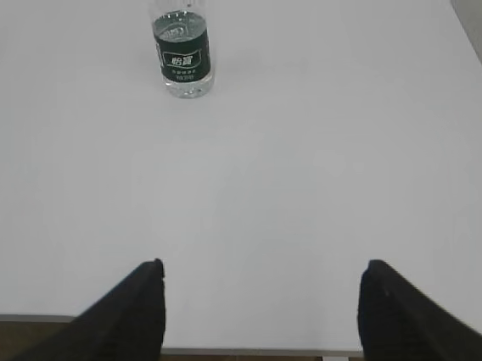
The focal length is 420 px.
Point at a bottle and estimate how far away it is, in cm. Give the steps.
Position in the image: (180, 27)
Edge pixels: (157, 50), (208, 44)
Size in the image = √((208 − 157)² + (50 − 44)²) = 51 px
Actual size ≈ 5.8 cm
Depth = focal length × actual size / size in the image = 420 × 5.8 / 51 = 47.8 cm
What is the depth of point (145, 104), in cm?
50.7
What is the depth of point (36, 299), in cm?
35.4
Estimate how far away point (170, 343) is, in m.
0.34
